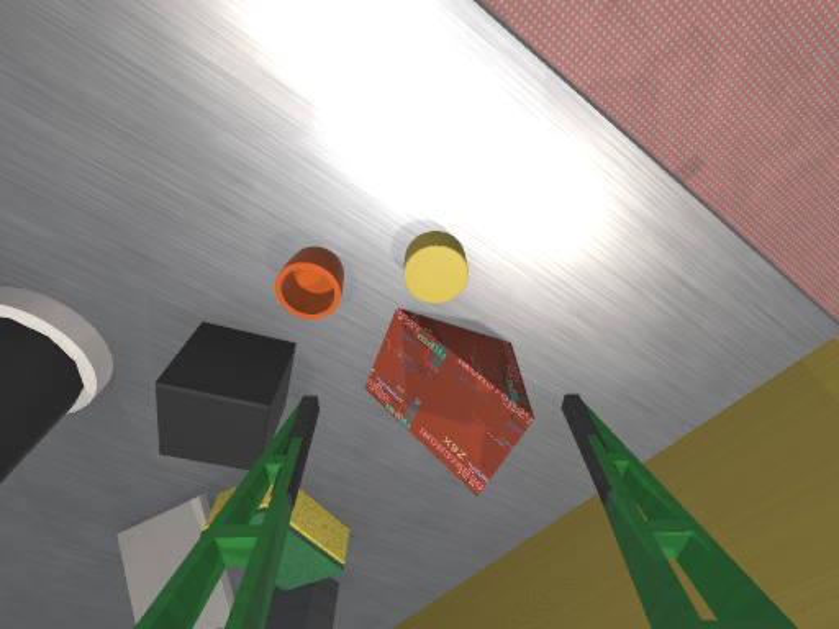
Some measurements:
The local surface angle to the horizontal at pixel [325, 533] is 90°.
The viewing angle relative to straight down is 33°.
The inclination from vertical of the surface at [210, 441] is 90°.
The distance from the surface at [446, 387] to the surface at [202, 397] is 13.2 centimetres.
